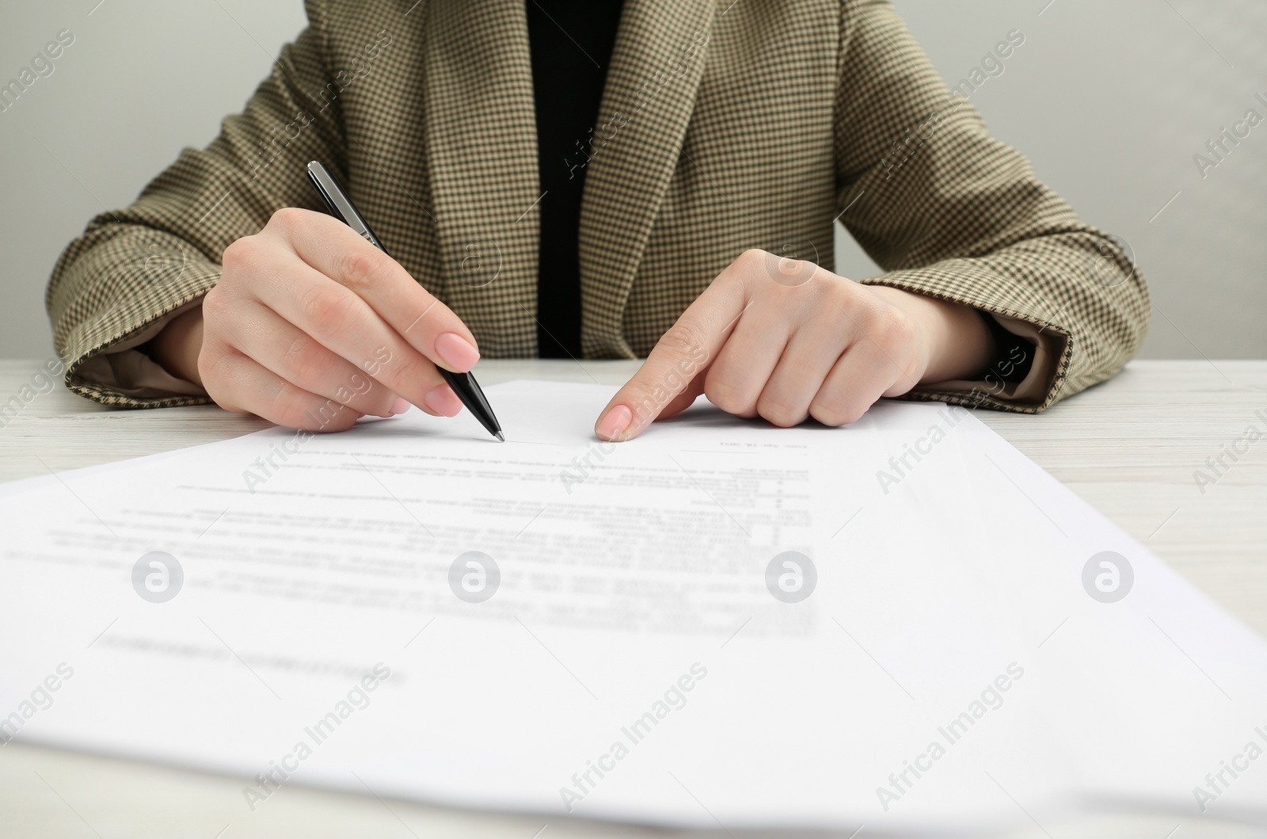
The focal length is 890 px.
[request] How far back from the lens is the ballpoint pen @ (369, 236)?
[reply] The depth is 36.3 cm.
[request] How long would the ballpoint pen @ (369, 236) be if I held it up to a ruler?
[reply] around 13.0 cm
